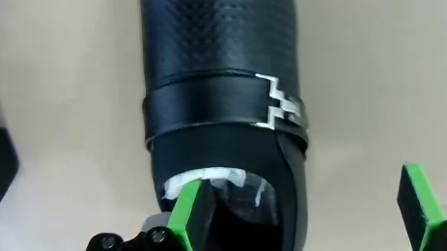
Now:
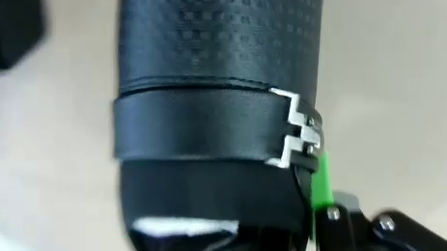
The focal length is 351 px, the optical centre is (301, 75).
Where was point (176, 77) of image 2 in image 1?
moved
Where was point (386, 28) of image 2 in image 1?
[358, 125]
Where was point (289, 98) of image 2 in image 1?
moved
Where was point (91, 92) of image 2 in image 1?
[76, 216]
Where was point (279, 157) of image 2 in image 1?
moved
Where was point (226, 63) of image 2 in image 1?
moved
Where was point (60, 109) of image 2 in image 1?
[51, 231]
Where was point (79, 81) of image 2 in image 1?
[62, 207]
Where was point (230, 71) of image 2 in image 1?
moved
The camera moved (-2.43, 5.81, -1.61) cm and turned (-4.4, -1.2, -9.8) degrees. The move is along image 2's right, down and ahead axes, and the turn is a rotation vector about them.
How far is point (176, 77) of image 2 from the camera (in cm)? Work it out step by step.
Match in image 1: it moved, so can't triangulate
Depth by eye ~ 10.6 cm
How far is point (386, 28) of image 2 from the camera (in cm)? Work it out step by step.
Match in image 1: (358, 125)
Lens distortion: small
Corrected for the turn = (358, 125) rotated by (4.4, 1.2, 9.8) degrees = (358, 108)
Shift in y = 108 - 28 = 80 px
Pixels from centre = 108 - 75 = 33 px
Depth = (focal length * move down - pixels from centre * move ahead) / shift = (351 * 5.81 - 33 * (-1.61)) / 80 = (2039.31 - (-53.13)) / 80 = 2092.44 / 80 = 26.2 cm
